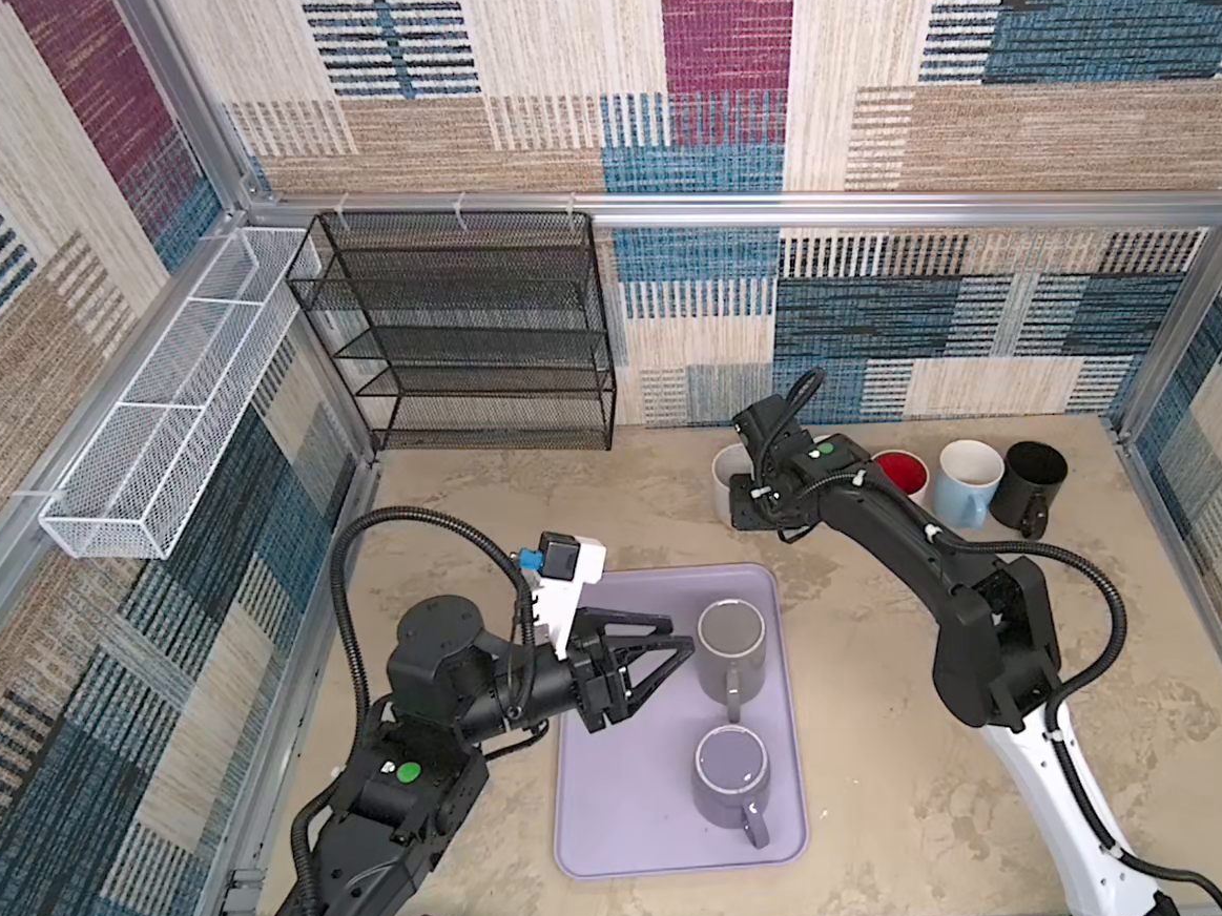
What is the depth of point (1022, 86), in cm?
87.6
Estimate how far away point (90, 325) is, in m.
0.736
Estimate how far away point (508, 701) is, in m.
0.598
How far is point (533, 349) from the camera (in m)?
1.157
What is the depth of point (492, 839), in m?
0.854
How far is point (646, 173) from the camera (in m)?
0.951
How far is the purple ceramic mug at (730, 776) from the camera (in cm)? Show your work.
True size ≈ 10.5 cm
Endpoints: (730, 723), (730, 830)
Size in the image = 830 - 723 = 107 px
Focal length ≈ 800 px
Depth = focal length × true size / size in the image = 800 × 10.5 / 107 = 78.5 cm
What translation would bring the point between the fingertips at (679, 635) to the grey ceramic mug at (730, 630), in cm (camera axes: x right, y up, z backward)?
4.7, -2.8, -20.7
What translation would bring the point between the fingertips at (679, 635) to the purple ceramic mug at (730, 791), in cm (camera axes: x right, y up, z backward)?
4.5, -17.5, -12.0
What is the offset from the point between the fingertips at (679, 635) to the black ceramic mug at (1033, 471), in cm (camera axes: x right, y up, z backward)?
44.6, 15.6, -37.1
